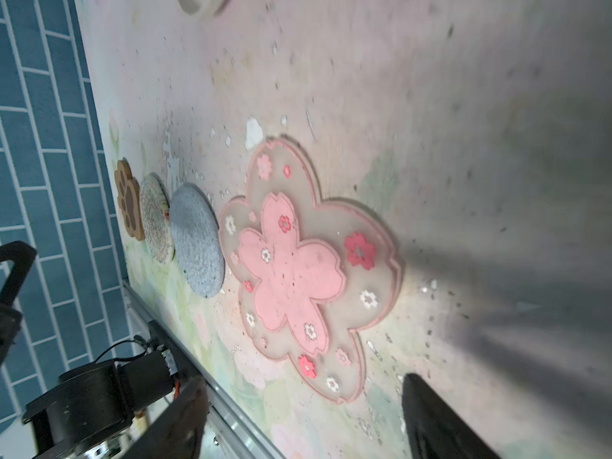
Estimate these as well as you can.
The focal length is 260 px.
the surface at (87, 120) range from camera:
0.519 m
straight-line distance the pink flower coaster at pixel (301, 270) to the surface at (606, 224):
0.125 m
the pink flower coaster at pixel (301, 270) observed depth:
0.161 m
camera range to the surface at (606, 224):
0.073 m
the surface at (471, 235)-to-surface at (141, 377) depth gap:
0.241 m
